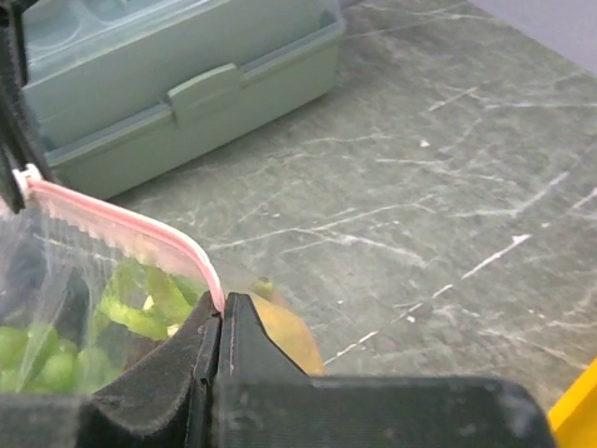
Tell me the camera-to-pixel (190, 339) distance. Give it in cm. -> Estimated at 10.2 cm.
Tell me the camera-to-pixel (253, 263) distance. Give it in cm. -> Estimated at 63.4 cm.
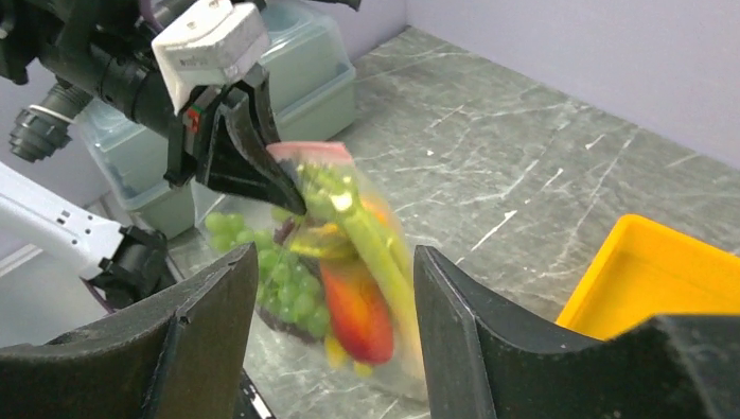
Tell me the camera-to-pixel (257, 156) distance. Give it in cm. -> Estimated at 31.5 cm.
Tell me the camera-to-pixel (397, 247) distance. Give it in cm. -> Estimated at 33.9 cm.
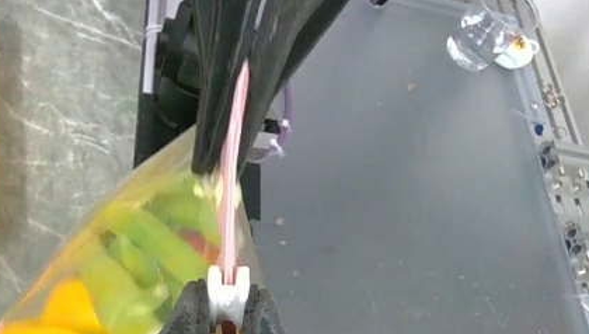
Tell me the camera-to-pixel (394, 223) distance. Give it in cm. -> Estimated at 65.3 cm.
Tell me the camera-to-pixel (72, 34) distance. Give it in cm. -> Estimated at 64.0 cm.
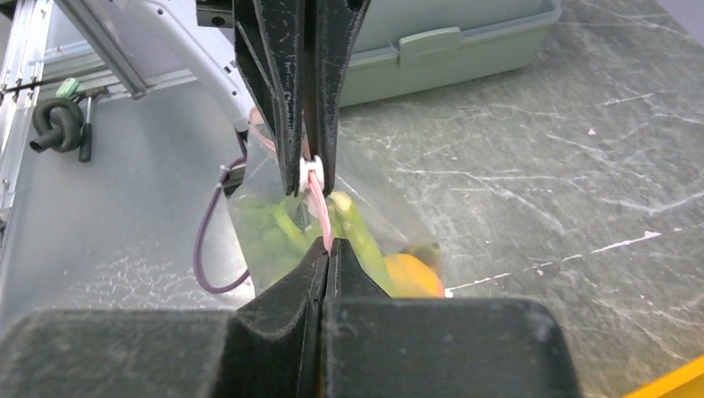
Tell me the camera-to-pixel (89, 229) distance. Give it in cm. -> Estimated at 59.6 cm.
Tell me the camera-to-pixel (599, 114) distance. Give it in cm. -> Estimated at 62.2 cm.
